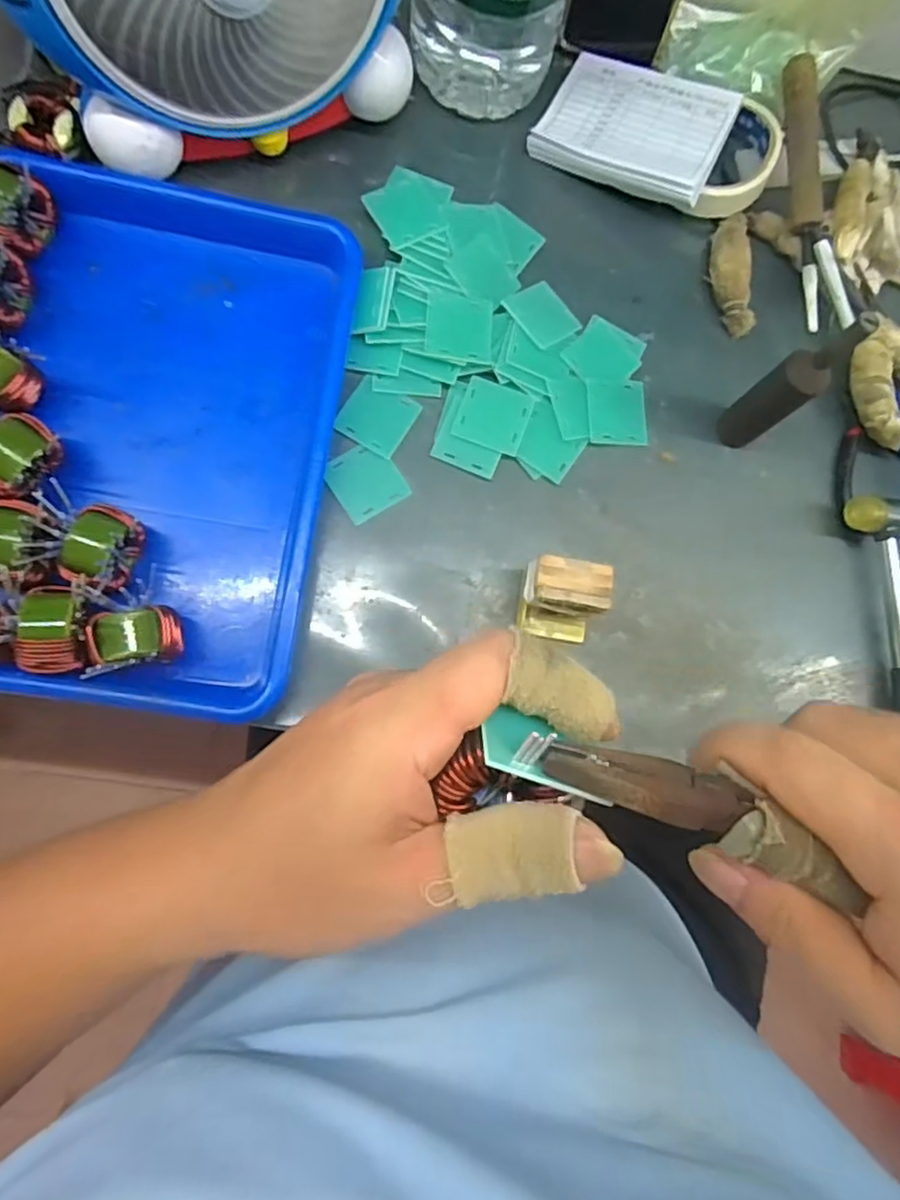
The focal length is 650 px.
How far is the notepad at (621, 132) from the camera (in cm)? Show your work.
Endpoints: (552, 100), (719, 155)
Real span ≈ 13.1 cm
Apparent span = √((719 − 552)² + (155 − 100)²) = 176 px
Depth = focal length × real span / apparent span = 650 × 13.1 / 176 = 48.4 cm
